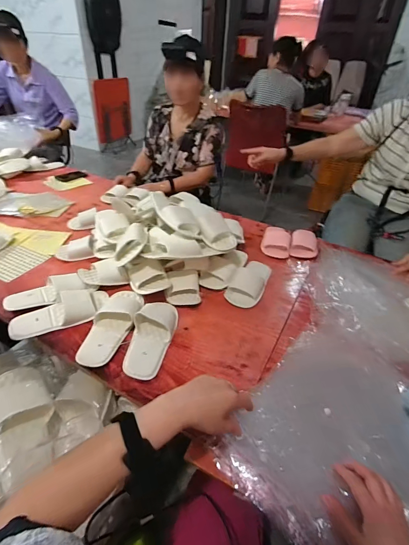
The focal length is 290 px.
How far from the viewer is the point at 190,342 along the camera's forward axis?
71.5 cm

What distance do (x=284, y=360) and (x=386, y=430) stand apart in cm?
23.2

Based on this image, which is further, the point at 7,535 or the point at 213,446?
the point at 213,446

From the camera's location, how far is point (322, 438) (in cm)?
53.6

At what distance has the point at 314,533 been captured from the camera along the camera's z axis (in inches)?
16.71

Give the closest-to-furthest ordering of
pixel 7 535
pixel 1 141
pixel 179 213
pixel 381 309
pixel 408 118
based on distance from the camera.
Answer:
pixel 7 535 → pixel 381 309 → pixel 179 213 → pixel 408 118 → pixel 1 141

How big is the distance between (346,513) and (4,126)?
241.0cm

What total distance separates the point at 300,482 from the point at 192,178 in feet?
4.503

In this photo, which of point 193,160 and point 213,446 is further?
point 193,160

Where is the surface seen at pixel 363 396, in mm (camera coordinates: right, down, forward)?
(342, 266, 622)

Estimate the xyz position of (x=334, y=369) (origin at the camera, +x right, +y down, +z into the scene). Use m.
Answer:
(0.296, 0.221, 0.657)

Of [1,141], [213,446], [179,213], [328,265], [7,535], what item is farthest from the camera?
[1,141]

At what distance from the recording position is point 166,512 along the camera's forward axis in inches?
27.20

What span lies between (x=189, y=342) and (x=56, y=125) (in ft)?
6.823

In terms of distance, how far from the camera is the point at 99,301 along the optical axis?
2.598 ft

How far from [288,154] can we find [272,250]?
528 mm

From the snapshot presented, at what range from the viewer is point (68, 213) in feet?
4.196

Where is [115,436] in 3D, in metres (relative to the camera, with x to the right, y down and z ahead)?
(-0.110, 0.203, 0.357)

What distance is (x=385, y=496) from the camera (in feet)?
1.435

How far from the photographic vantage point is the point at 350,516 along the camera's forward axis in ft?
1.430

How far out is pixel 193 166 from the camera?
159.3 cm

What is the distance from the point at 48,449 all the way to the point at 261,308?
59.9cm

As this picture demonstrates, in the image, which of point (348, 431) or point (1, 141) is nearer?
point (348, 431)
